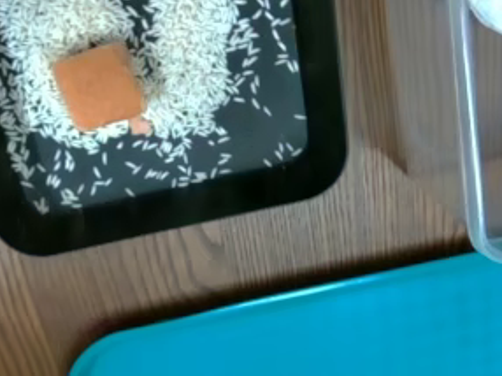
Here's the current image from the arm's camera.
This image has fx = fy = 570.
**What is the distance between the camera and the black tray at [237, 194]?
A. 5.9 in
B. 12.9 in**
B

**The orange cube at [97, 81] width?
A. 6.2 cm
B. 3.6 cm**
B

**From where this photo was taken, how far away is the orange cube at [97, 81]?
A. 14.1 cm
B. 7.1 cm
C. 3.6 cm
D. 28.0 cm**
D

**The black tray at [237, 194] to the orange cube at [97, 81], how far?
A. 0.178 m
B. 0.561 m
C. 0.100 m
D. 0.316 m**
C

